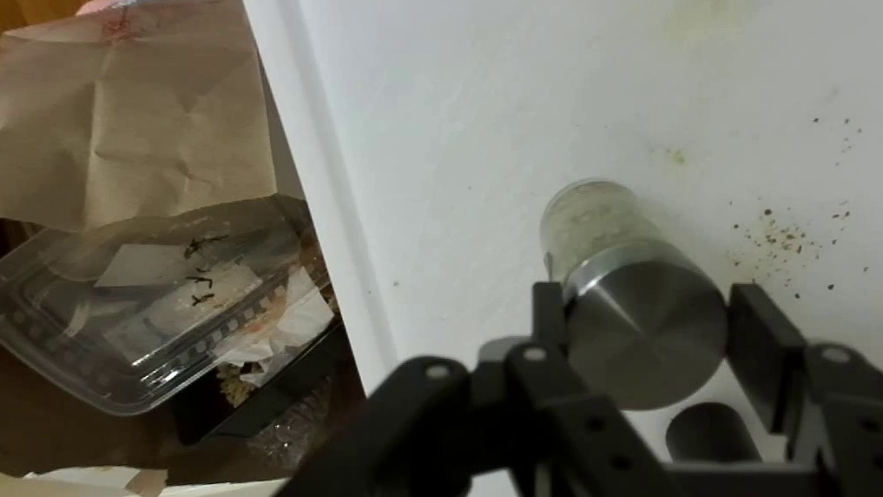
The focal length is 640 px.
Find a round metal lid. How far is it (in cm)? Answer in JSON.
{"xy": [648, 314], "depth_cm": 16.0}
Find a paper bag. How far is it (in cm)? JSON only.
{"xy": [119, 117], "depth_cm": 43.5}
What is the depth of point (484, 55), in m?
0.248
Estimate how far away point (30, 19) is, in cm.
113.3
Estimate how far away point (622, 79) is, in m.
0.253
